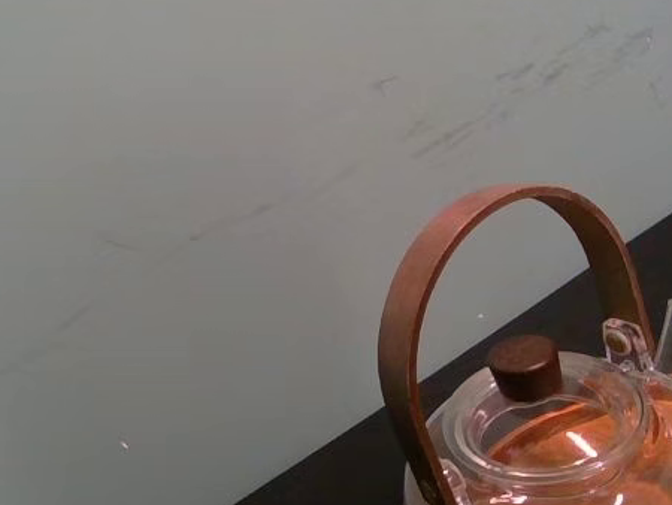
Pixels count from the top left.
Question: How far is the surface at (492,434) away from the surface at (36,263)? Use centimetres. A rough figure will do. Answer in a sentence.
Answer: The distance from the surface at (492,434) to the surface at (36,263) is 29 cm.

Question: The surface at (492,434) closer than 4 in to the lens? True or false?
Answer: False.

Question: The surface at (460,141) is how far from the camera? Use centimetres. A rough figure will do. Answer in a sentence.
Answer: The depth of the surface at (460,141) is 44 cm.

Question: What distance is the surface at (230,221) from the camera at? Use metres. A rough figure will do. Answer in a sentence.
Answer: The estimated depth of the surface at (230,221) from the camera is 0.40 m.

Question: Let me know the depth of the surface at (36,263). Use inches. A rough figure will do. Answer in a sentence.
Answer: The distance from the camera to the surface at (36,263) is 14 in.

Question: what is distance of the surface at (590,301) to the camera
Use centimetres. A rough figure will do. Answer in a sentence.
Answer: From where the picture was taken, the surface at (590,301) is about 45 cm away.

